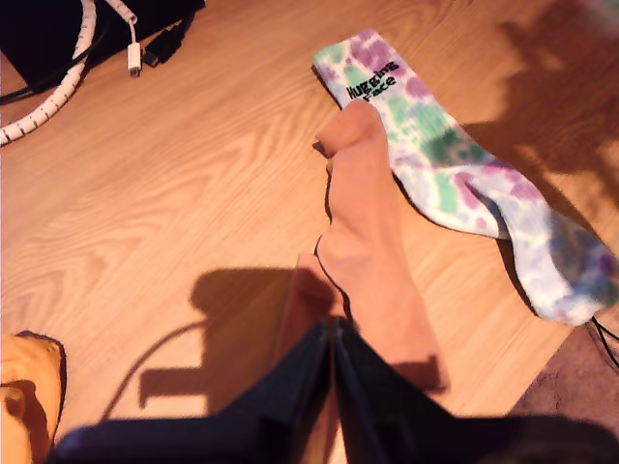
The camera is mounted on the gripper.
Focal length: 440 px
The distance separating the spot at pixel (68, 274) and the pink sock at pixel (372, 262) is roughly 22cm.
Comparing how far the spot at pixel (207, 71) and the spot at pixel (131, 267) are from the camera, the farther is the spot at pixel (207, 71).
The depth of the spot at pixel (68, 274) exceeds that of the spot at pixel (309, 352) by 21cm.
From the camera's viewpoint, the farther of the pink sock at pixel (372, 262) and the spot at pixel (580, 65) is the spot at pixel (580, 65).
